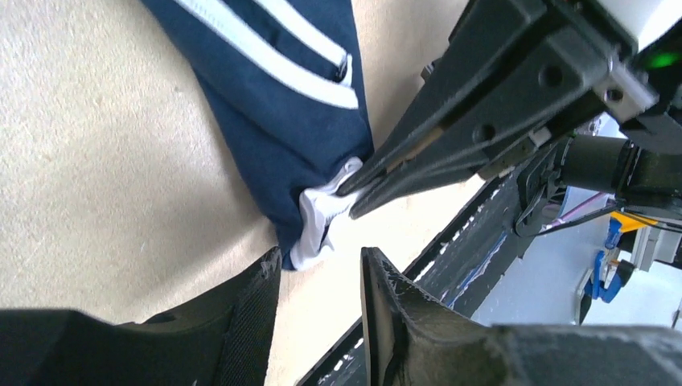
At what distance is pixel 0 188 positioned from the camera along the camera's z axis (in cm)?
10.6

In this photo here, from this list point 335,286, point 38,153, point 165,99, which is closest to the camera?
point 38,153

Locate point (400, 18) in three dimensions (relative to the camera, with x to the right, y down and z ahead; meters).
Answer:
(0.032, -0.104, 0.201)

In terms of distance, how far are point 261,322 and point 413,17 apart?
7.53 inches

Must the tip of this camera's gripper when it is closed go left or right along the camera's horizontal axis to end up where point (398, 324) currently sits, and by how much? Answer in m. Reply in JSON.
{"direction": "right", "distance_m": 0.019}

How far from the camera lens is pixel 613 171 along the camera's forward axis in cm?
36.0

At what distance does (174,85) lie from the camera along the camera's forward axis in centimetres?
13.1

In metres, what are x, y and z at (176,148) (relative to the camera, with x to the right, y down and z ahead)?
(-0.068, -0.019, 0.137)

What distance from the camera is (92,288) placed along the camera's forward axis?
0.13 meters

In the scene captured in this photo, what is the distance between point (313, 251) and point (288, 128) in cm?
6.3

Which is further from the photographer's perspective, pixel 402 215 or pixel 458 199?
pixel 458 199

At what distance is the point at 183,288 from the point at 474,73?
0.509 feet

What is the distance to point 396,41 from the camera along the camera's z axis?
8.00 inches

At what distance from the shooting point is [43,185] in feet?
0.37

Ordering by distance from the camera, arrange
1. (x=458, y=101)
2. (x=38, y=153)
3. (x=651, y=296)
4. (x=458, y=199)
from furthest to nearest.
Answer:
(x=651, y=296) → (x=458, y=199) → (x=458, y=101) → (x=38, y=153)

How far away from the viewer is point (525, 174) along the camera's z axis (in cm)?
35.7

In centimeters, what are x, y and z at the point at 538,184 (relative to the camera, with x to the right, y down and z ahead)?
(21.2, -1.3, 37.9)

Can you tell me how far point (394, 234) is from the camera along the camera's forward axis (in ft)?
0.82

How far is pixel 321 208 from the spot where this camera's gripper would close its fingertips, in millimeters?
30

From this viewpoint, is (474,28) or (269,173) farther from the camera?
(269,173)

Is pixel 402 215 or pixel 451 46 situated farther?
pixel 402 215

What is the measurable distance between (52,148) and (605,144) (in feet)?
1.51

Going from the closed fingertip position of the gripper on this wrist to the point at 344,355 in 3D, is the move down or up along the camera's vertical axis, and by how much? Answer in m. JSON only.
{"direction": "down", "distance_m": 0.087}

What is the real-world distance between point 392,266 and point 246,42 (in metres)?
0.10

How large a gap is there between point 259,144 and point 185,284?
71 mm

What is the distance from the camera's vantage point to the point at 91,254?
0.13 m

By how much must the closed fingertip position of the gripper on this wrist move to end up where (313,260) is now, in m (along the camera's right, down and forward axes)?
(-0.010, 0.009, 0.033)
